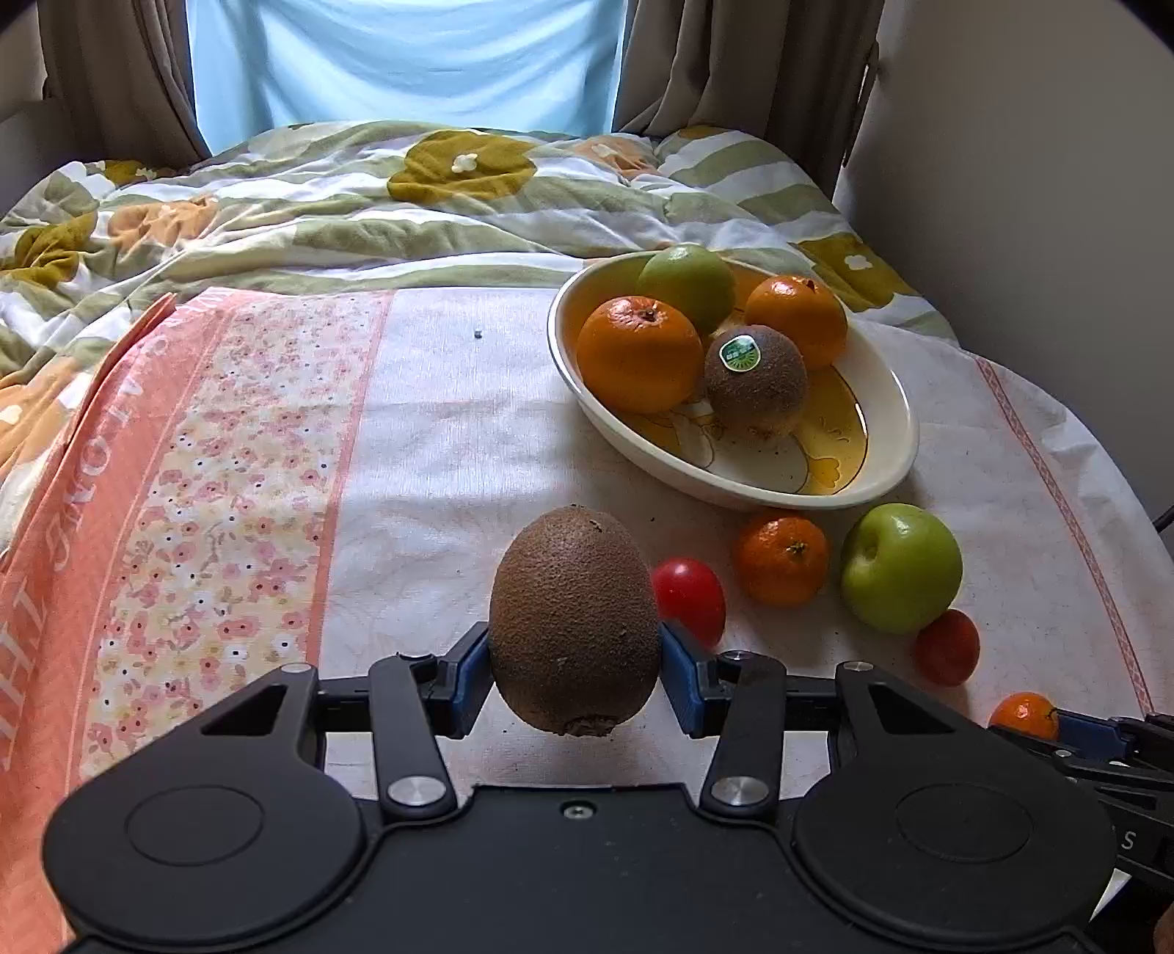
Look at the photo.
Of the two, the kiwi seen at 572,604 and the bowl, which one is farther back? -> The bowl lies farther out.
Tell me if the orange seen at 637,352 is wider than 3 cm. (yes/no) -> yes
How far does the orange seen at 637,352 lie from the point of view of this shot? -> Looks like 23.2 cm.
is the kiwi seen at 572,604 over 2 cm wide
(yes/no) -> yes
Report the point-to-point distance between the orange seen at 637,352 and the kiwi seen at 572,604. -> It's about 14.2 cm.
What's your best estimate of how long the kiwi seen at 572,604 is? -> It's 6.0 cm long.
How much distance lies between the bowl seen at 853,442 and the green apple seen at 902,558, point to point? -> They're about 10.8 cm apart.
